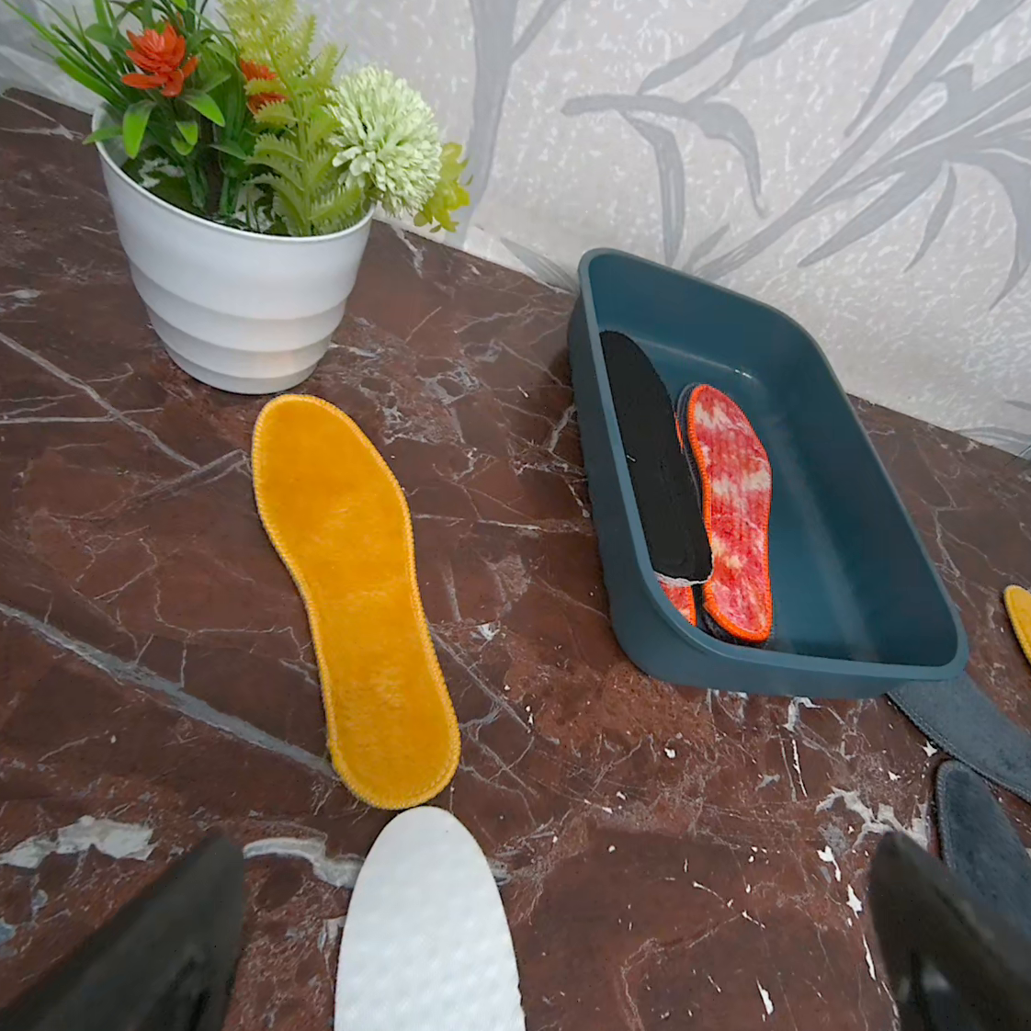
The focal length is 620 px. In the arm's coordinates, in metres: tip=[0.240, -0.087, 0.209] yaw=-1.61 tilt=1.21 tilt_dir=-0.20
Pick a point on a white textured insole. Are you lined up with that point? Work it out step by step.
White textured insole: pixel (429, 1014)
Spot straight below the gripper: (357, 997)
Error right in the picture ≈ 0.028 m
Error up in the picture ≈ -0.004 m
Picture right, in the arm's axes = (cos(yaw), sin(yaw)) = (cos(-1.61), sin(-1.61)) = (-0.039, -0.999)
Picture up, in the arm's axes = (-sin(yaw), cos(yaw)) = (0.999, -0.039)
Move = error right · picture right + error up · picture up = 0.028 · (-0.039, -0.999) + (-0.004) · (0.999, -0.039) = (-0.005, -0.028) m
New position = tip + move = (0.240, -0.087) + (-0.005, -0.028) = (0.235, -0.115) m
Distance to move = √((-0.005)² + (-0.028)²) = 0.028 m
Lined up (within 0.02 m)? 0.028 ≥ 0.02, so no
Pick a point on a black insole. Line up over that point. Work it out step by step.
Black insole: pixel (662, 478)
Spot straight below the gripper: (357, 997)
Error right in the picture ≈ 0.148 m
Error up in the picture ≈ 0.282 m
Picture right, in the arm's axes = (cos(yaw), sin(yaw)) = (cos(-1.61), sin(-1.61)) = (-0.039, -0.999)
Picture up, in the arm's axes = (-sin(yaw), cos(yaw)) = (0.999, -0.039)
Move = error right · picture right + error up · picture up = 0.148 · (-0.039, -0.999) + 0.282 · (0.999, -0.039) = (0.276, -0.159) m
New position = tip + move = (0.240, -0.087) + (0.276, -0.159) = (0.516, -0.246) m
Distance to move = √(0.276² + (-0.159)²) = 0.319 m
Lined up before moving (within 0.02 m)? 0.319 ≥ 0.02, so no
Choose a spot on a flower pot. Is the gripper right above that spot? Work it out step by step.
Flower pot: pixel (245, 298)
Spot straight below the gripper: (357, 997)
Error right in the picture ≈ -0.121 m
Error up in the picture ≈ 0.257 m
Picture right, in the arm's axes = (cos(yaw), sin(yaw)) = (cos(-1.61), sin(-1.61)) = (-0.039, -0.999)
Picture up, in the arm's axes = (-sin(yaw), cos(yaw)) = (0.999, -0.039)
Move = error right · picture right + error up · picture up = -0.121 · (-0.039, -0.999) + 0.257 · (0.999, -0.039) = (0.261, 0.111) m
New position = tip + move = (0.240, -0.087) + (0.261, 0.111) = (0.501, 0.024) m
Distance to move = √(0.261² + 0.111²) = 0.284 m
Lined up (within 0.02 m)? 0.284 ≥ 0.02, so no
